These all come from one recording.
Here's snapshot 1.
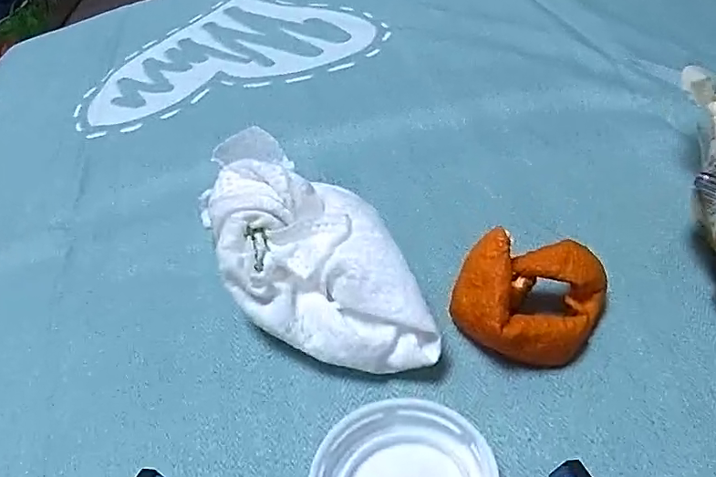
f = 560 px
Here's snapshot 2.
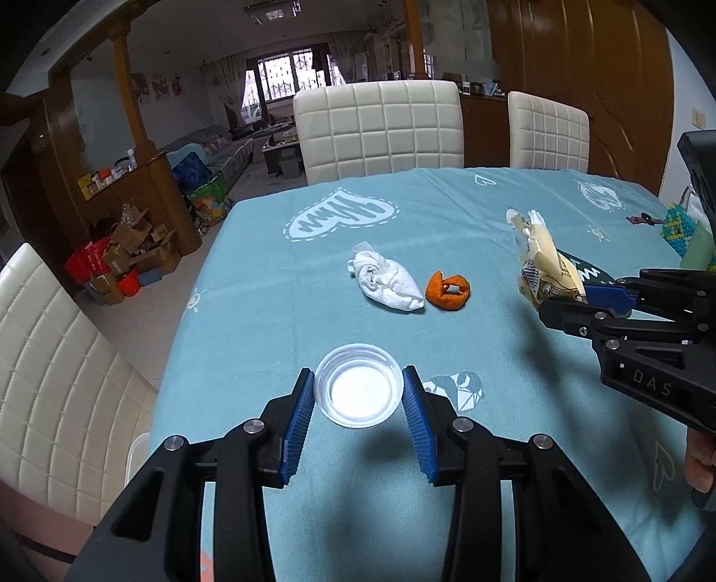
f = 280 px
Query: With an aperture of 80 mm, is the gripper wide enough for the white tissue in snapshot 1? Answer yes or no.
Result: yes
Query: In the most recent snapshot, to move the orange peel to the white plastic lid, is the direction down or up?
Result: down
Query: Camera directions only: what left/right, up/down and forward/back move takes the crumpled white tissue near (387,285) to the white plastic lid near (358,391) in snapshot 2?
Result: 27 mm to the left, 58 mm down and 125 mm back
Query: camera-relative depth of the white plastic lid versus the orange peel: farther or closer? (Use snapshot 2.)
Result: closer
